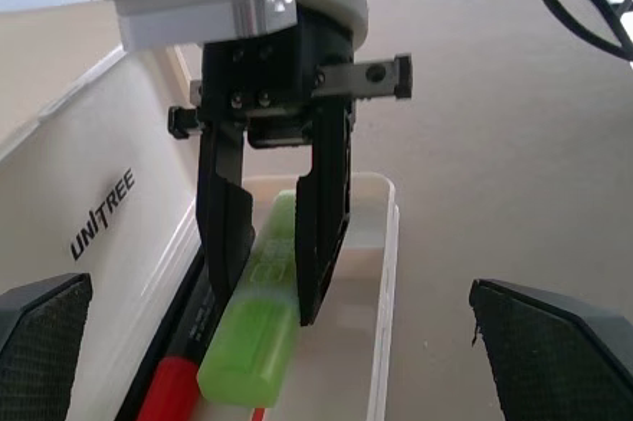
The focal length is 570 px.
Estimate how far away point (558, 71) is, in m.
0.350
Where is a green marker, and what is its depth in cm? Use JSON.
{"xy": [242, 369], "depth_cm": 17.3}
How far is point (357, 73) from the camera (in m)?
0.175
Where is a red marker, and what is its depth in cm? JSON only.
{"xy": [173, 395], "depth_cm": 19.0}
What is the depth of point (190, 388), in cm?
19.5
